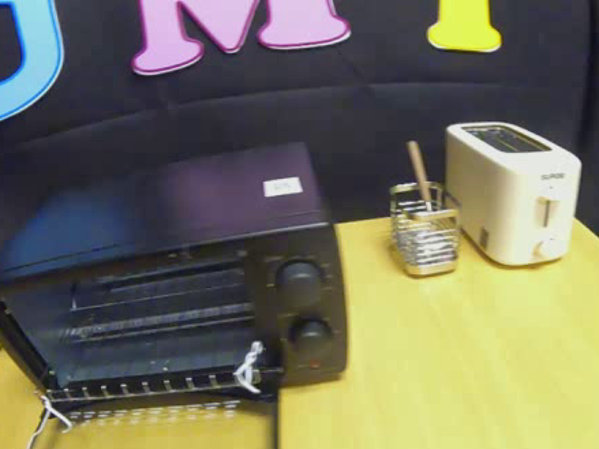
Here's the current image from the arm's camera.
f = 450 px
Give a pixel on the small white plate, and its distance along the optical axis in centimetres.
I can't spot any small white plate.
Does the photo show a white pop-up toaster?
yes
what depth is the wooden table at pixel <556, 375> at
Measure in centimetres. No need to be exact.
Estimated at 38 cm.
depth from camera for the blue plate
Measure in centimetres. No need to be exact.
No blue plate in view, so I can't say.
